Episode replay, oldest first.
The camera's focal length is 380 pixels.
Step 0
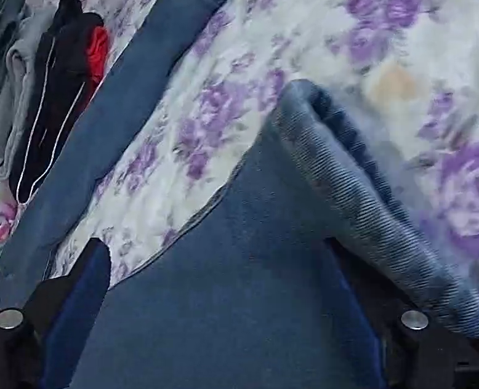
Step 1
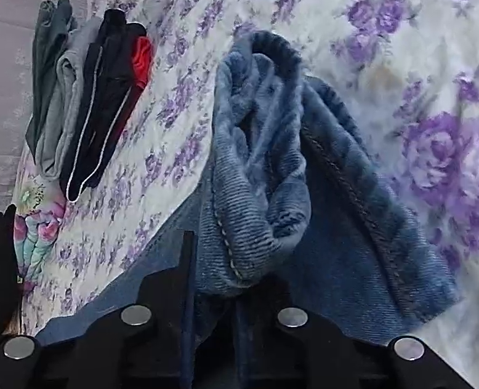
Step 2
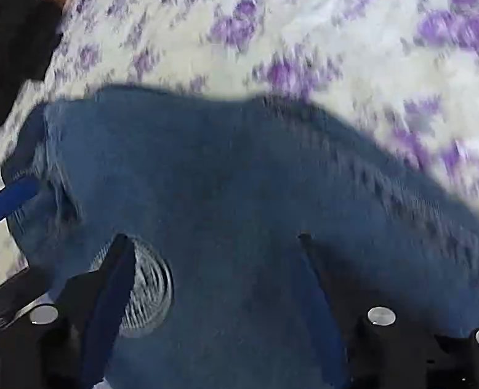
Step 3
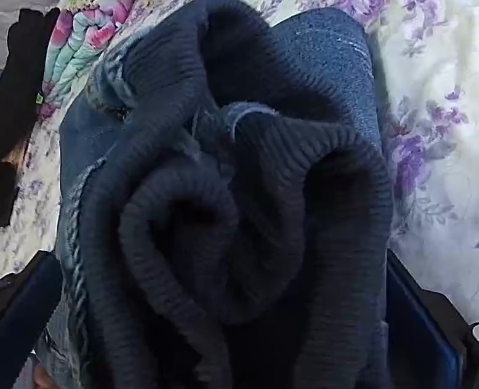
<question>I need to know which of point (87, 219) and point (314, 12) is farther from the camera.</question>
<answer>Point (314, 12).</answer>
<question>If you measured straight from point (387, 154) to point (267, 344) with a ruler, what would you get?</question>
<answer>approx 7.5 cm</answer>
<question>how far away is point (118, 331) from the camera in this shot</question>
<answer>It's about 7.5 cm away.</answer>
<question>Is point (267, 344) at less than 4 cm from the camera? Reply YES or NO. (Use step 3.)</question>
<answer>NO</answer>
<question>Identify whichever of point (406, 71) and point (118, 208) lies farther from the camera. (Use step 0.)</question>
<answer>Point (118, 208), I'd say.</answer>
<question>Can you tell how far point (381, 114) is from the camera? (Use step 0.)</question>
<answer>12.1 cm.</answer>
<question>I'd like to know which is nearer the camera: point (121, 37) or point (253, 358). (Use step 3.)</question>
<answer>Point (253, 358) sits closer.</answer>
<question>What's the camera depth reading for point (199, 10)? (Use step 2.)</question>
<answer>It's about 27.9 cm away.</answer>
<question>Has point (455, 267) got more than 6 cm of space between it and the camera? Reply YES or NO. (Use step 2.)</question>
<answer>YES</answer>
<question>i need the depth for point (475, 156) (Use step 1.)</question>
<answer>Estimated at 10.2 cm.</answer>
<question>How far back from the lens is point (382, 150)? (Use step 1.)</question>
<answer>Looks like 13.8 cm.</answer>
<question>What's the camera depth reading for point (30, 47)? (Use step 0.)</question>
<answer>About 39.9 cm from the camera.</answer>
